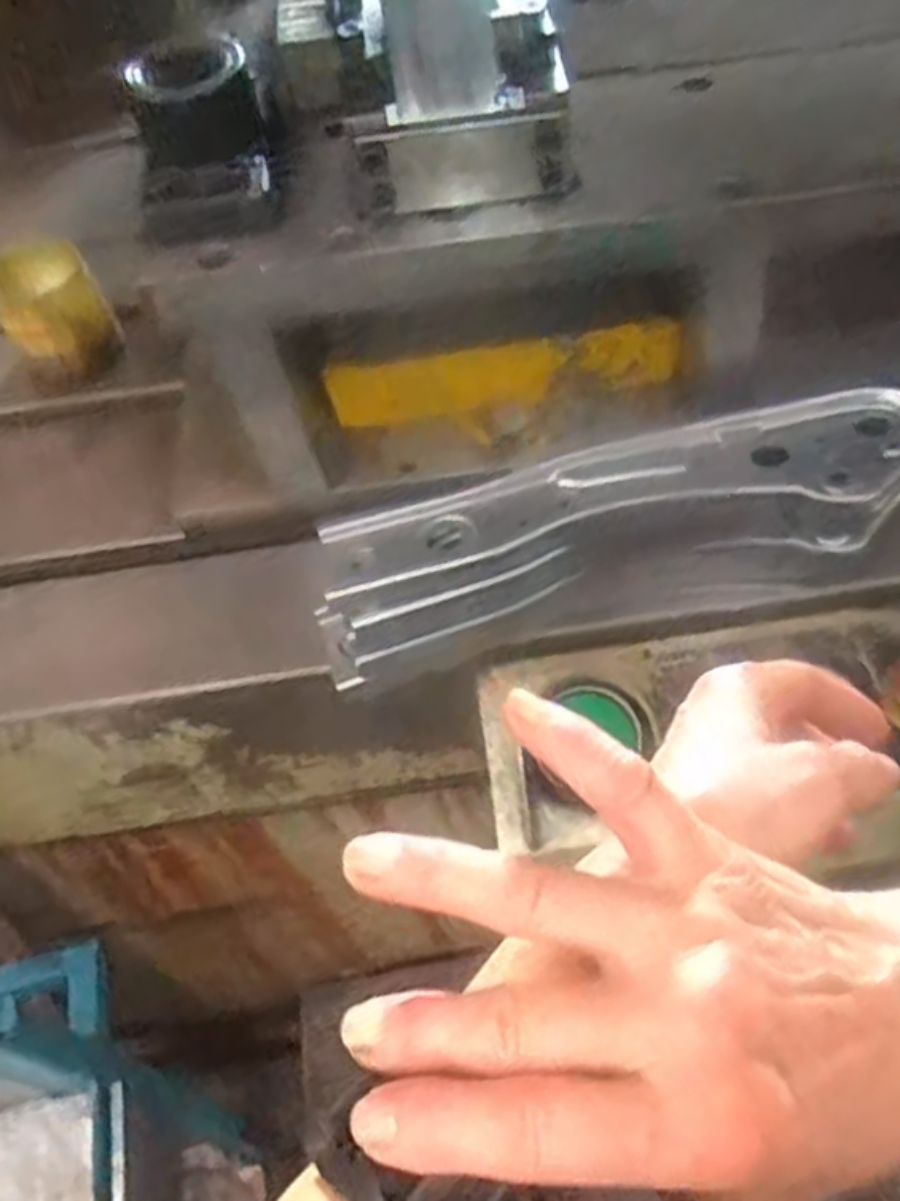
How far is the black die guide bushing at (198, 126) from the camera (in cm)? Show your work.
Endpoints: (186, 37), (218, 239)
True size ≈ 12.0 cm
Apparent size = √((218 - 186)² + (239 - 37)²) = 205 px
Focal length ≈ 1010 px
Depth = focal length · true size / apparent size = 1010 · 12.0 / 205 = 59.1 cm
